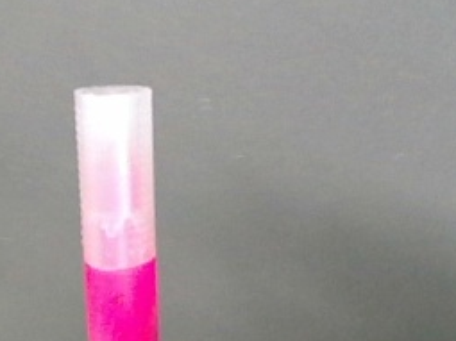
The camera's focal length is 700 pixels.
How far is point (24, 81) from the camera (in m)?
0.369
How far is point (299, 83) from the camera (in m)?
0.344
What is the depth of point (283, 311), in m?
0.375
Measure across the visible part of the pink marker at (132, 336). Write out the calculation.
Real size ≈ 1.4 cm
Endpoints: (88, 338), (157, 336)
Apparent size = √((157 - 88)² + (338 - 336)²) = 69 px
